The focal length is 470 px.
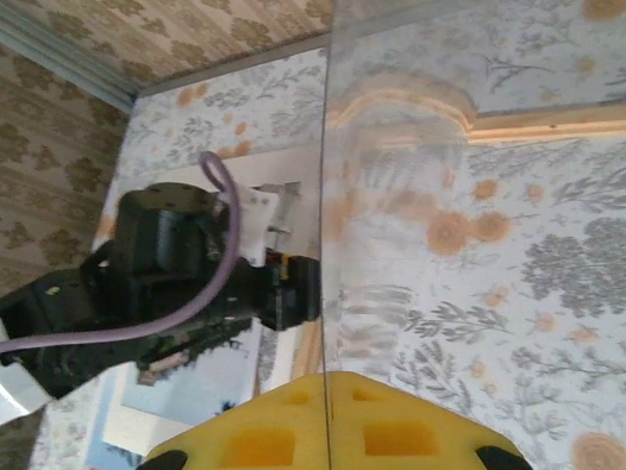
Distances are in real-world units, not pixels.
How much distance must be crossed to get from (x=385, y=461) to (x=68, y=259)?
909 millimetres

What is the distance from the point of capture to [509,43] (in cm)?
47.3

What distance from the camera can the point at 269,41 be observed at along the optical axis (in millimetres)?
705

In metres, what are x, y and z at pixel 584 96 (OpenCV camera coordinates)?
(0.251, -0.127, 0.415)

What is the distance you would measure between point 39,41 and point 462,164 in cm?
73.3

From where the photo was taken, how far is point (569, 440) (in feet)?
1.157

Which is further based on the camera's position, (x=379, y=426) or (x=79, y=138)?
(x=79, y=138)

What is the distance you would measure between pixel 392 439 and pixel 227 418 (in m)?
0.026

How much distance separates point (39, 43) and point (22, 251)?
353 mm

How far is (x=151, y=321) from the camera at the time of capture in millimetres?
331

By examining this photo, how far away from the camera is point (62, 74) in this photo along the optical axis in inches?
32.70

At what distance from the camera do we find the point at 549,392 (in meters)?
0.369

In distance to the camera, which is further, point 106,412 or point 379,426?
point 106,412

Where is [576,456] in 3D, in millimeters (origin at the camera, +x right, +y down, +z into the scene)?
(199, 167, 347)

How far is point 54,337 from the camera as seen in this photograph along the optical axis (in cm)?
30.0

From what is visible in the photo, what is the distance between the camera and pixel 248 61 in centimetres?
72.0

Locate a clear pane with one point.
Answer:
[404, 232]

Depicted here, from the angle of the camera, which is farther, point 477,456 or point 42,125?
point 42,125
